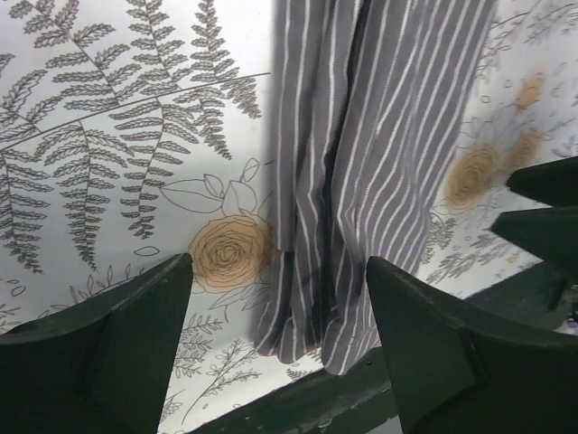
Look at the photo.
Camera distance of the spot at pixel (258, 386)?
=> approximately 21.4 cm
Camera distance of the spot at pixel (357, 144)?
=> approximately 13.0 cm
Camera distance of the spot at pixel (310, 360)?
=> approximately 22.4 cm
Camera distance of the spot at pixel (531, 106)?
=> approximately 19.8 cm
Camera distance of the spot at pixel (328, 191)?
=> approximately 14.4 cm
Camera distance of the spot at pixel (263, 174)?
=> approximately 14.8 cm
